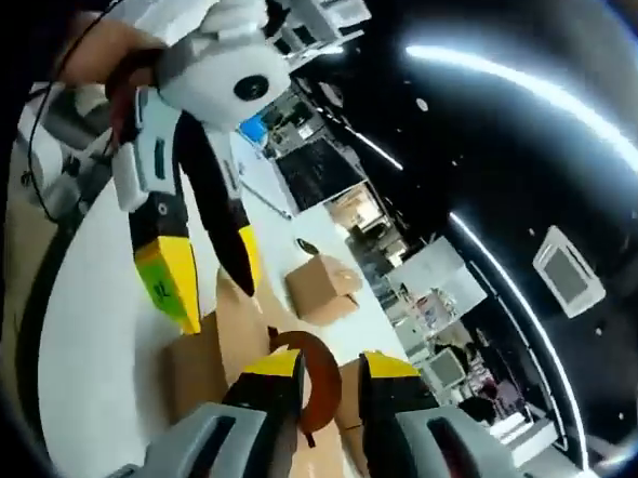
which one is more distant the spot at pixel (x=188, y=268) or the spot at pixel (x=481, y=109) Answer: spot at pixel (x=481, y=109)
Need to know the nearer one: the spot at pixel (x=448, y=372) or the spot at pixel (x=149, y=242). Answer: spot at pixel (x=149, y=242)
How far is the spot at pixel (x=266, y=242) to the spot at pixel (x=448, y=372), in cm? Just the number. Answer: 255.1
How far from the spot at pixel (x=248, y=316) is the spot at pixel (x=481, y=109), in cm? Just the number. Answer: 285.8
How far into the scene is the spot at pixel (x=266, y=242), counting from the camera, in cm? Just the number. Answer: 45.9
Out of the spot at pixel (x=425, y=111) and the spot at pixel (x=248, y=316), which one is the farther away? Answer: spot at pixel (x=425, y=111)
